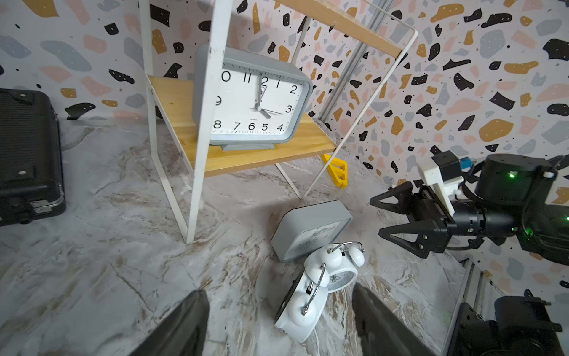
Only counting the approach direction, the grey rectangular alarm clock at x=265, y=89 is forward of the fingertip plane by 20.6 cm.
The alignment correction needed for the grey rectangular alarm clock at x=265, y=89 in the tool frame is 1.9 cm to the left and 7.5 cm up.
